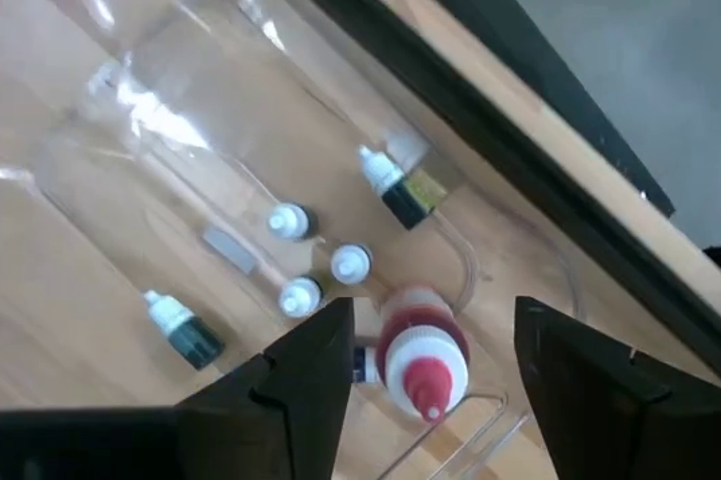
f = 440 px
Query: To move the whitish round cap near (x=301, y=291) onto the spot where the small white-capped bottle near (x=289, y=219) is, which way and how far in camera left/right, up/down and forward/back?
A: 4 mm left, 33 mm down, 6 mm back
B: 4 mm left, 33 mm up, 6 mm back
Result: B
Query: Please say whether the small white-capped bottle near (x=289, y=219) is too wide for gripper fingers that open to 31 mm.
A: Yes
B: No
Result: B
